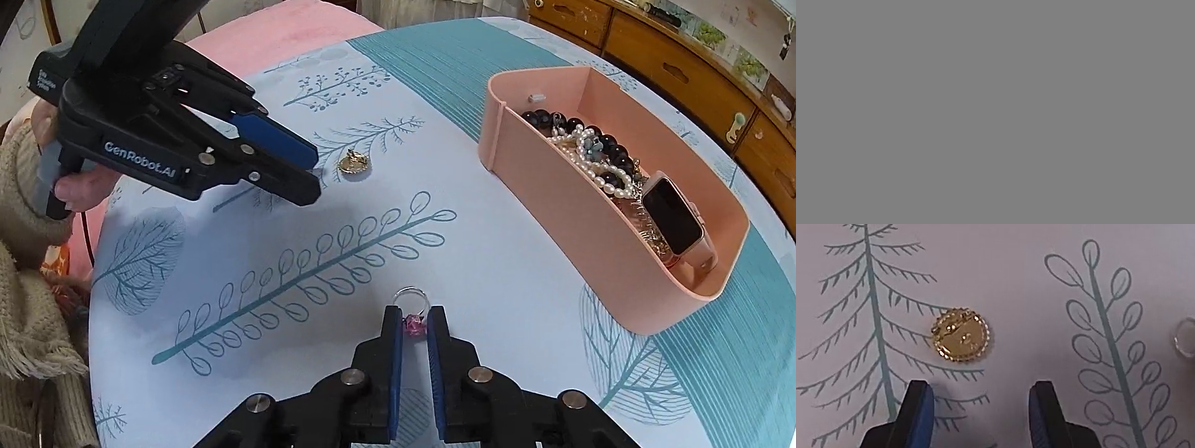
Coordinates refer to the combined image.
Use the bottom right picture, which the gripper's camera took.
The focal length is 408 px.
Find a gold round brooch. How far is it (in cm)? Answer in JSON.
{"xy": [962, 335], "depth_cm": 13.7}
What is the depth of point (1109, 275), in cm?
16.3
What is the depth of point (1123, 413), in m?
0.139
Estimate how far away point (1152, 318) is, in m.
0.158
